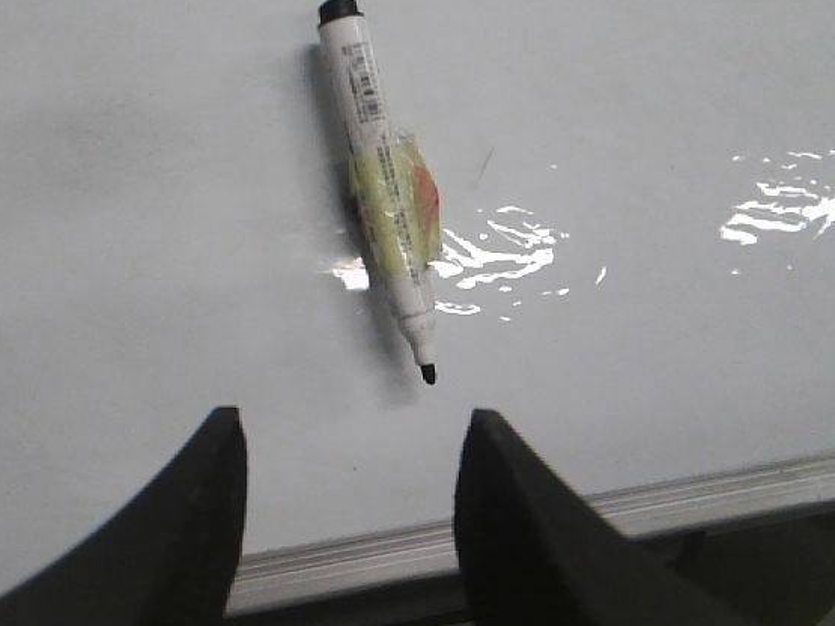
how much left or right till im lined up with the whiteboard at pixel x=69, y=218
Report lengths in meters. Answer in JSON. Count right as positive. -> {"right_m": -0.094}
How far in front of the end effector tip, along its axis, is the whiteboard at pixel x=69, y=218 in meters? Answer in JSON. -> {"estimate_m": 0.143}
